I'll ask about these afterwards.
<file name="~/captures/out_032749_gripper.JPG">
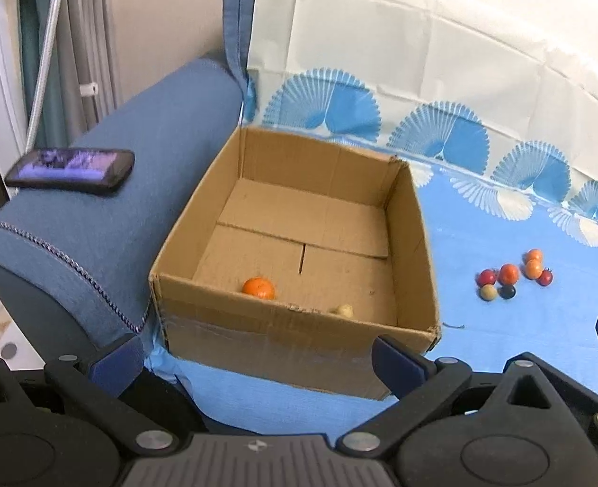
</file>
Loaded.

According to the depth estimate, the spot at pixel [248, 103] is 75.4 cm from the camera.
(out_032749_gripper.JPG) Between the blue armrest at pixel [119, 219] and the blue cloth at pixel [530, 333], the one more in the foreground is the blue armrest.
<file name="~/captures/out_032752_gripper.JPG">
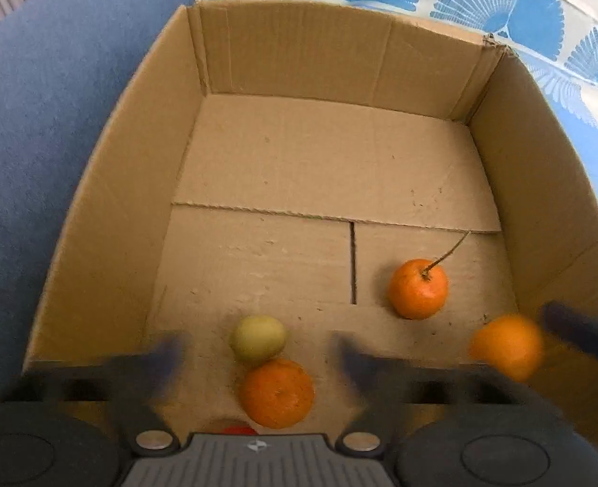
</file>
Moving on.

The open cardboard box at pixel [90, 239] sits 14.2 cm from the camera.
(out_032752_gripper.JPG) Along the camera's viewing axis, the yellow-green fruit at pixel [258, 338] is 18.3 cm out.
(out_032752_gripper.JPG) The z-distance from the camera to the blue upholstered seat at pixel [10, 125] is 14.1 cm.
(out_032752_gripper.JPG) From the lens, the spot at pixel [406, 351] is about 21.3 cm away.
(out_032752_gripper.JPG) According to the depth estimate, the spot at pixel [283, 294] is 22.7 cm from the camera.
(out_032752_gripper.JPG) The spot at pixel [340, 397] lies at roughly 19.8 cm from the camera.
